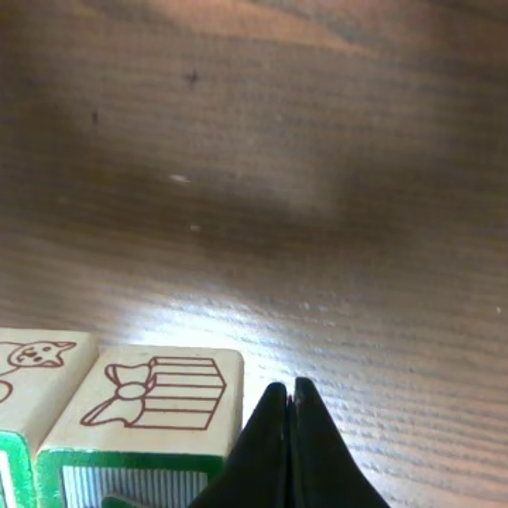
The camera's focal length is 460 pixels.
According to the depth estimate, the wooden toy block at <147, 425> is 3 in from the camera.
